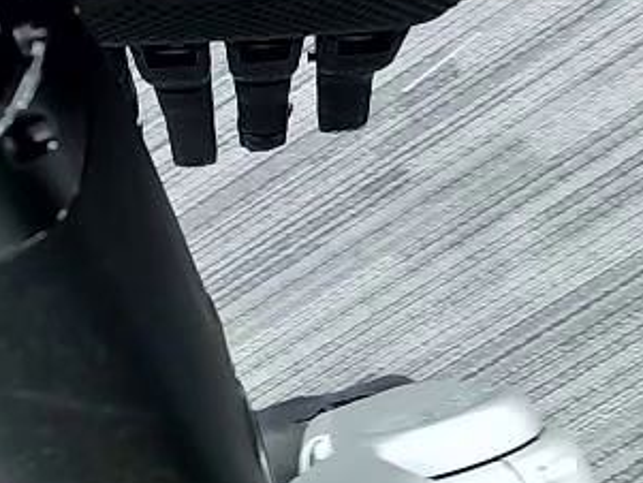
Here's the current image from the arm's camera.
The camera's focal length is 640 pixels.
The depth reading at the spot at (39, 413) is 2.7 inches.
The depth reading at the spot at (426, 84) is 24.9 inches.
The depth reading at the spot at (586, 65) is 25.1 inches.
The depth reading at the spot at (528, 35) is 25.1 inches.
